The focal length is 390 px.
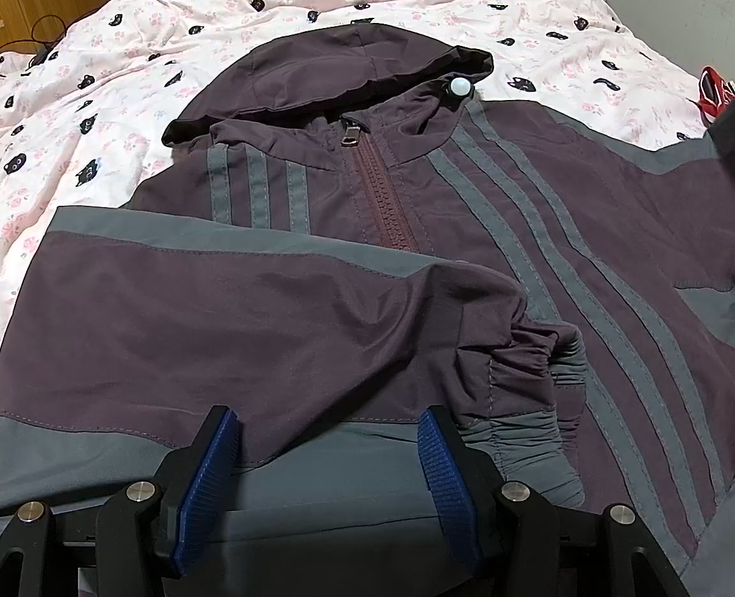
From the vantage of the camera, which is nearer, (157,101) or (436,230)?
(436,230)

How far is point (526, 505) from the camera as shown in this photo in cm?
6.9

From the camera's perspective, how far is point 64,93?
1.498ft

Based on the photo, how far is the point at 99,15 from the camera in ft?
1.578

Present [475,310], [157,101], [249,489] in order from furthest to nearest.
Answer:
[157,101]
[475,310]
[249,489]

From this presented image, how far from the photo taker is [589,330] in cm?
12.8

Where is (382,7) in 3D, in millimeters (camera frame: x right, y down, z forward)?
(38, -464, 500)

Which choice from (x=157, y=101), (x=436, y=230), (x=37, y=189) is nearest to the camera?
(x=436, y=230)

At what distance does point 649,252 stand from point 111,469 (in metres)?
0.238

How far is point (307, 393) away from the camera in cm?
11.1

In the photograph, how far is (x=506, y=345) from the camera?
115 millimetres

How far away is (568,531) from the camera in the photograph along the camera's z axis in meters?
0.065

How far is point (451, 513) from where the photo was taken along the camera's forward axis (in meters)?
0.080

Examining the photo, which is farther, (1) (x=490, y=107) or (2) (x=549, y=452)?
(1) (x=490, y=107)

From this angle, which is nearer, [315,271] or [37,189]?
[315,271]

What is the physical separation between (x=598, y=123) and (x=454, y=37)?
0.728 ft

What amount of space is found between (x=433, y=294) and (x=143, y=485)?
97 mm

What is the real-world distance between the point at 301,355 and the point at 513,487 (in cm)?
7.3

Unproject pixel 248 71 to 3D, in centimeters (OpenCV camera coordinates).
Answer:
(-9.5, -19.6, 28.2)

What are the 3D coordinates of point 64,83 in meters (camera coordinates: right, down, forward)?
(-0.506, -0.386, 0.447)

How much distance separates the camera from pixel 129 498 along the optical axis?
63mm

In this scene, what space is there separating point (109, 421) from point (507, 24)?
0.617 m

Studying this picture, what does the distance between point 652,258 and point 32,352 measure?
0.278 metres
